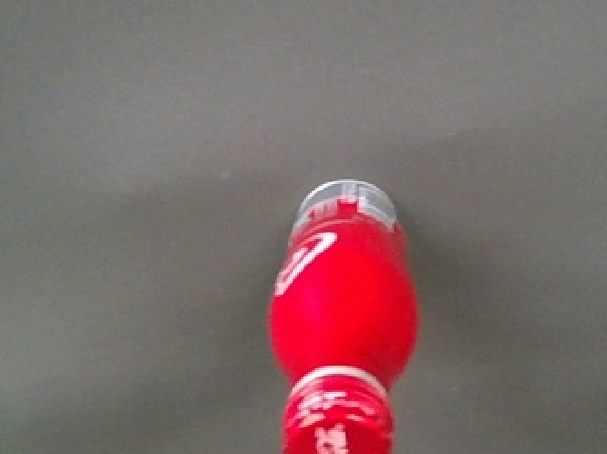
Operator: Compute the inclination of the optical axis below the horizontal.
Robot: 73 deg.
